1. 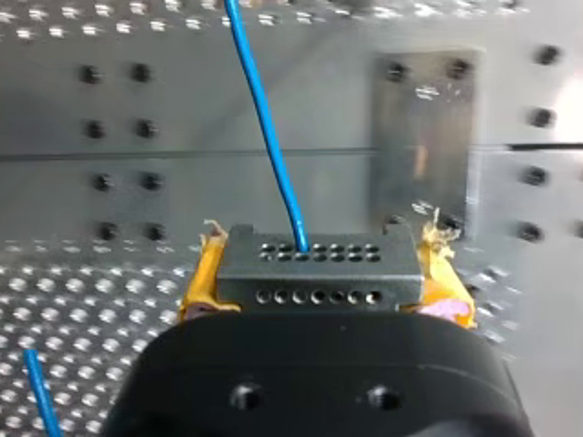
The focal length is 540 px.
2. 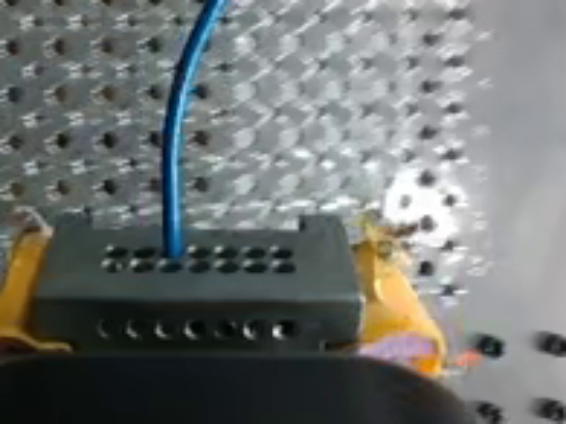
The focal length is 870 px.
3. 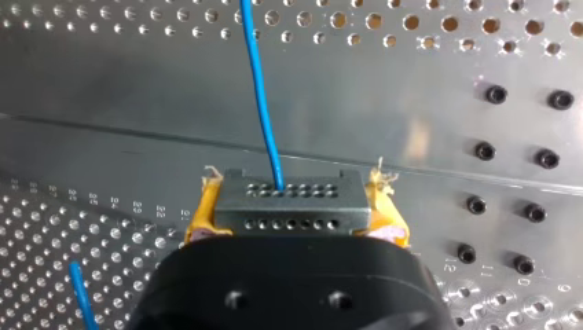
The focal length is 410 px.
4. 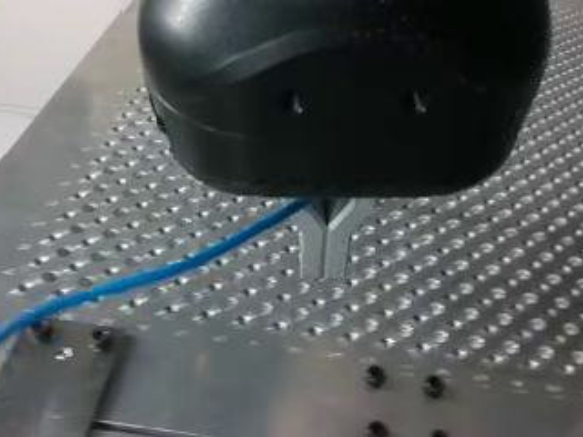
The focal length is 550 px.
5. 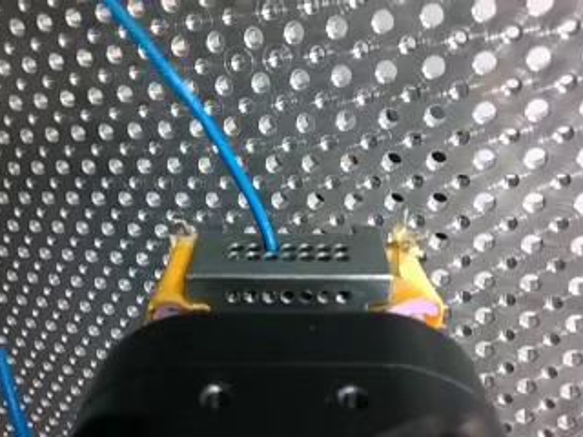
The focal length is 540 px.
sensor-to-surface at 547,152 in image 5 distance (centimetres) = 23
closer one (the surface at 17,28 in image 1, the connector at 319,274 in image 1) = connector at 319,274 in image 1
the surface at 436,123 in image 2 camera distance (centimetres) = 38
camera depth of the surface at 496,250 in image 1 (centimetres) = 29
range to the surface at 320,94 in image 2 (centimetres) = 38
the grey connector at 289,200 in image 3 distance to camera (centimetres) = 11
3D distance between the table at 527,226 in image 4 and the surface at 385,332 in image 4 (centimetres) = 15
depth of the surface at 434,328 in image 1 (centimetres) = 8
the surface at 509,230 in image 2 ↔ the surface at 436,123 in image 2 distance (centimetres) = 6
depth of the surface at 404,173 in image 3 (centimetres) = 24
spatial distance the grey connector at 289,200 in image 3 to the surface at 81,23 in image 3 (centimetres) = 25
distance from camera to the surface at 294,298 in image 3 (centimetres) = 7
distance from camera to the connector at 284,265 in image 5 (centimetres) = 12
